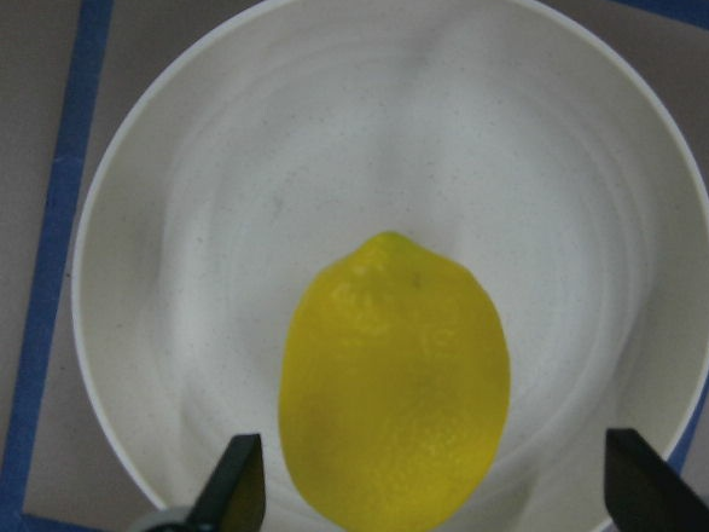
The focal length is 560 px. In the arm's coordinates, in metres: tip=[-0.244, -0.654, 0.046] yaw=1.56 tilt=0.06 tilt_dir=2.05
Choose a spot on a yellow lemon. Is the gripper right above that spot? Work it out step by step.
Yellow lemon: at (395, 389)
Spot straight below the gripper: (430, 444)
Gap right in the image ≈ -0.011 m
Gap up in the image ≈ 0.025 m
Image right, in the arm's axes = (cos(yaw), sin(yaw)) = (cos(1.56), sin(1.56)) = (0.011, 1.000)
Image up, in the arm's axes = (-sin(yaw), cos(yaw)) = (-1.000, 0.011)
Move = gap right * image right + gap up * image up = -0.011 * (0.011, 1.000) + 0.025 * (-1.000, 0.011) = (-0.025, -0.011) m
New position = tip + move = (-0.244, -0.654) + (-0.025, -0.011) = (-0.269, -0.665) m
Length of the move = sqrt((-0.025)^2 + (-0.011)^2) = 0.027 m
Lined up (within 0.02 m)? 0.027 >= 0.02, so no
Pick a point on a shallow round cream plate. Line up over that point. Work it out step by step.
Shallow round cream plate: at (439, 109)
Spot straight below the gripper: (430, 444)
Gap right in the image ≈ 0.008 m
Gap up in the image ≈ 0.099 m
Image right, in the arm's axes = (cos(yaw), sin(yaw)) = (cos(1.56), sin(1.56)) = (0.011, 1.000)
Image up, in the arm's axes = (-sin(yaw), cos(yaw)) = (-1.000, 0.011)
Move = gap right * image right + gap up * image up = 0.008 * (0.011, 1.000) + 0.099 * (-1.000, 0.011) = (-0.099, 0.009) m
New position = tip + move = (-0.244, -0.654) + (-0.099, 0.009) = (-0.343, -0.645) m
Length of the move = sqrt((-0.099)^2 + 0.009^2) = 0.099 m
Lined up already (within 0.02 m)? 0.099 >= 0.02, so no
